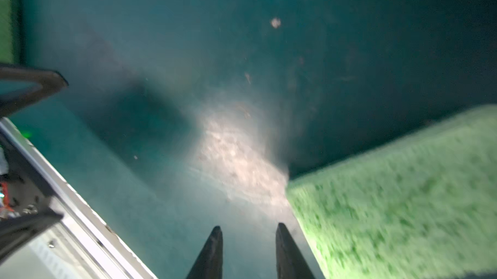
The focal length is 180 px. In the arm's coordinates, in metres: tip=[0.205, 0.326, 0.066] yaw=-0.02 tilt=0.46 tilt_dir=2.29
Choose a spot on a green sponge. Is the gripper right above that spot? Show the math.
Green sponge: pixel (401, 213)
Where the gripper would land: (265, 186)
Offset right in the image ≈ 0.080 m
Offset up in the image ≈ 0.007 m (as if seen from straight overhead; perspective puts the point's pixel below the landing spot)
Image right, in the arm's axes = (cos(yaw), sin(yaw)) = (cos(-0.02), sin(-0.02)) = (1.000, -0.020)
Image up, in the arm's axes = (-sin(yaw), cos(yaw)) = (0.020, 1.000)
Move = offset right × image right + offset up × image up = 0.080 × (1.000, -0.020) + 0.007 × (0.020, 1.000) = (0.080, 0.005) m
Goal = tip + move = (0.205, 0.326) + (0.080, 0.005) = (0.285, 0.331) m
Distance to move = √(0.080² + 0.005²) = 0.080 m
Lined up (within 0.02 m)? 0.080 ≥ 0.02, so no
